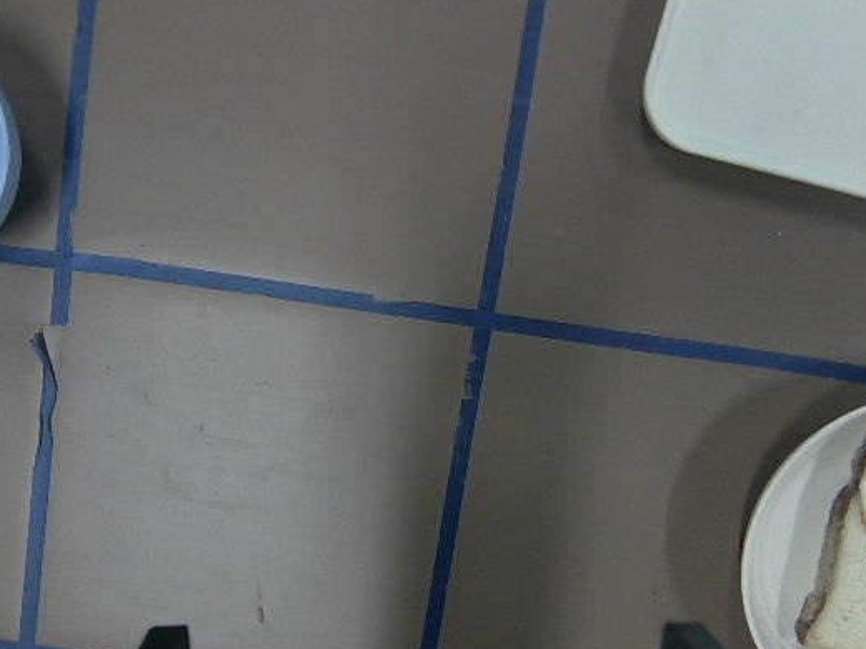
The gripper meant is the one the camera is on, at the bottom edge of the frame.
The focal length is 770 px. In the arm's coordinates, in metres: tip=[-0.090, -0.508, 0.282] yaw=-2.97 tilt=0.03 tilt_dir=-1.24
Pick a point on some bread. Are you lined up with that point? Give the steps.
Bread: pixel (845, 609)
Going straight down, the gripper lands at: (387, 425)
Offset right in the picture ~ 0.257 m
Offset up in the picture ~ -0.110 m
Picture right, in the arm's axes = (cos(yaw), sin(yaw)) = (cos(-2.97), sin(-2.97)) = (-0.985, -0.171)
Picture up, in the arm's axes = (-sin(yaw), cos(yaw)) = (0.171, -0.985)
Move = offset right * picture right + offset up * picture up = 0.257 * (-0.985, -0.171) + (-0.110) * (0.171, -0.985) = (-0.272, 0.064) m
Target = tip + move = (-0.090, -0.508) + (-0.272, 0.064) = (-0.362, -0.444) m
Distance to move = sqrt((-0.272)**2 + 0.064**2) = 0.279 m
Lined up (within 0.02 m)? 0.279 >= 0.02, so no
